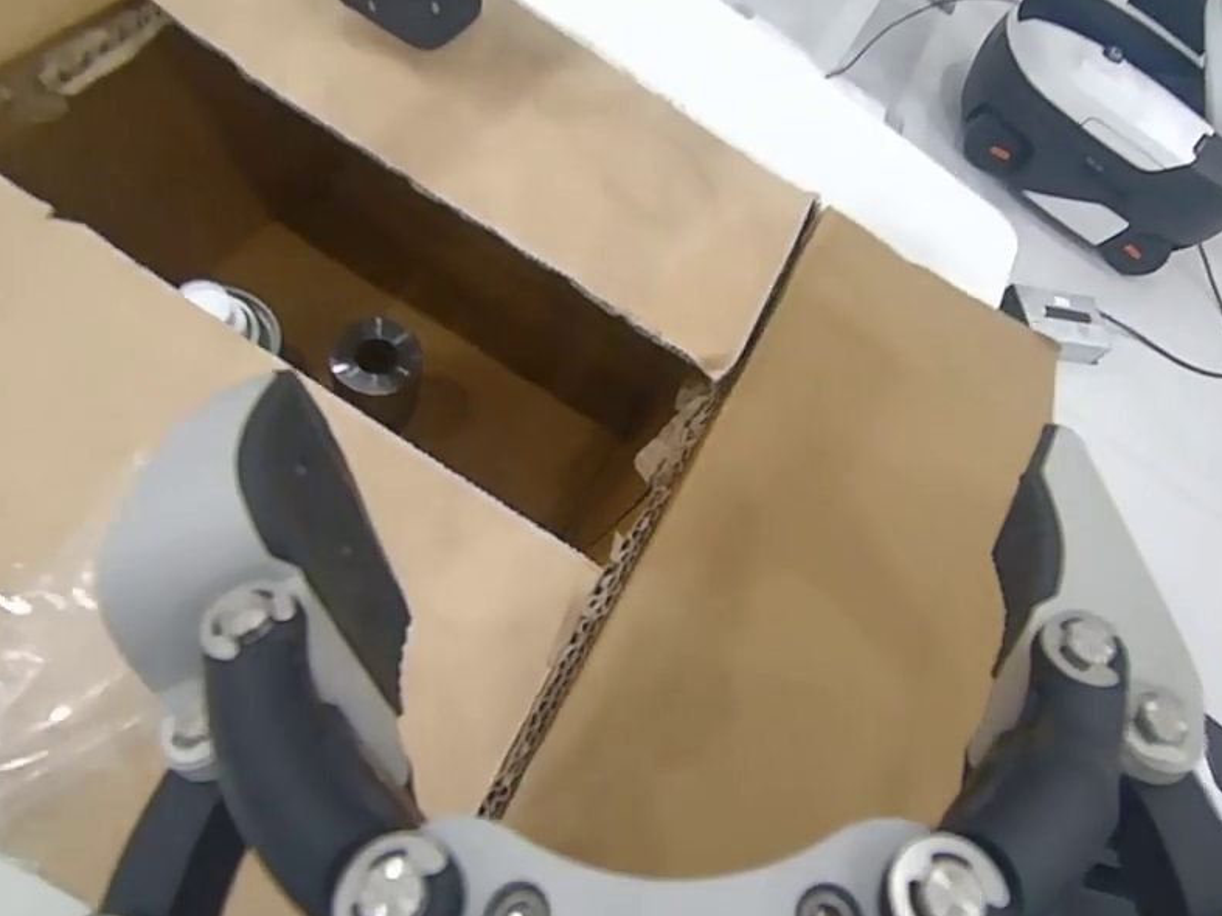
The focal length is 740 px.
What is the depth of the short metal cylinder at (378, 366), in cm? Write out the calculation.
Real size ≈ 4.0 cm
Edge pixels: (336, 342), (418, 389)
Size in the image = √((418 − 336)² + (389 − 342)²) = 95 px
Distance from the camera = focal length × real size / size in the image = 740 × 4.0 / 95 = 31.2 cm
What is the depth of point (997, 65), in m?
1.69
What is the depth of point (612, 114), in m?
0.28
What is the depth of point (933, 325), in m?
0.30
